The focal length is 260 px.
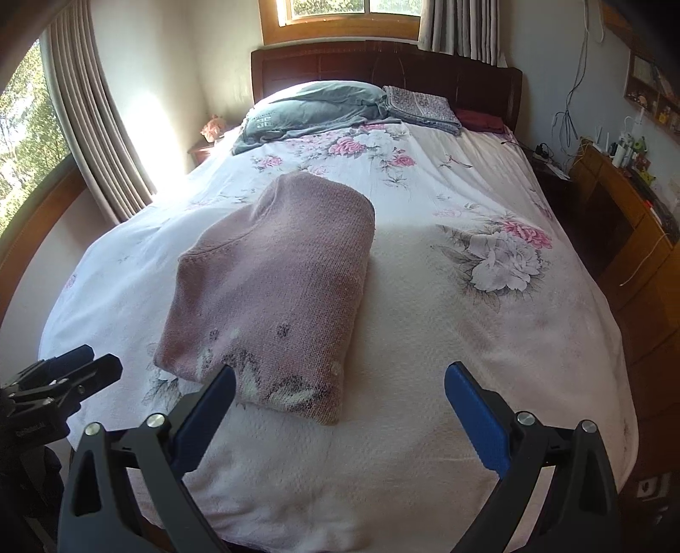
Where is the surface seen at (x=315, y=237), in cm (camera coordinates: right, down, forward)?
(-2.3, -5.1, 24.6)

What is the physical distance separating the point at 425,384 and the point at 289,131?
1.216 meters

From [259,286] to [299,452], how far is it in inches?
6.29

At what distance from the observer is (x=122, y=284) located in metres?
0.401

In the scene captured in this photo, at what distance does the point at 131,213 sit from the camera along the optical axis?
3.380 feet

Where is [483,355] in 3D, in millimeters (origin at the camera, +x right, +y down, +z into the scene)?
(195, 88, 309)

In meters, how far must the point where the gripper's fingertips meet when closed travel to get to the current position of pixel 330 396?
0.082

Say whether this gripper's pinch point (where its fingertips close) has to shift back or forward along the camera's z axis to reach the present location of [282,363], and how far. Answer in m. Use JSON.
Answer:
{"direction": "forward", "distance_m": 0.079}

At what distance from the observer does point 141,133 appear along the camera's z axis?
100.0cm

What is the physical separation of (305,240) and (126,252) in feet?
1.938

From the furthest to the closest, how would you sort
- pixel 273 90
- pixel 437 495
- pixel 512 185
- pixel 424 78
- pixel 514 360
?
pixel 273 90
pixel 424 78
pixel 512 185
pixel 514 360
pixel 437 495

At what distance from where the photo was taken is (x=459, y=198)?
0.646 metres

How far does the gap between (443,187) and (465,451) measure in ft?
2.378

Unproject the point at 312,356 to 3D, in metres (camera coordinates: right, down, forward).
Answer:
(-0.022, 0.052, 0.202)

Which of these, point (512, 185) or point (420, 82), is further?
point (420, 82)

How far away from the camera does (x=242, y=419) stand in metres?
0.226

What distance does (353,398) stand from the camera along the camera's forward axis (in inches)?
8.82

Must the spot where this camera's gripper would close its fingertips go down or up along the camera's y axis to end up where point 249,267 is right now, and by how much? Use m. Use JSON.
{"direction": "up", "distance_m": 0.060}

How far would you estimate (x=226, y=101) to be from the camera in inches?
60.78

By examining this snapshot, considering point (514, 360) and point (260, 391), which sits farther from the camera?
point (514, 360)

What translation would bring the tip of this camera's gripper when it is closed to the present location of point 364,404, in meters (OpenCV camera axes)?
(0.021, 0.067, 0.092)

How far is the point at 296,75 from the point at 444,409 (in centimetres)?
188.6

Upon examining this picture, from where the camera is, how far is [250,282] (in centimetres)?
24.6

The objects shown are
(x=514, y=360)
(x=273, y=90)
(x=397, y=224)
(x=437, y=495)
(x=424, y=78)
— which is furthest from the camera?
(x=273, y=90)

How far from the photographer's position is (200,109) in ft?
4.961

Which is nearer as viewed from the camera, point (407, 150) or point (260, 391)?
point (260, 391)

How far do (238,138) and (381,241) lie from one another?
1063mm
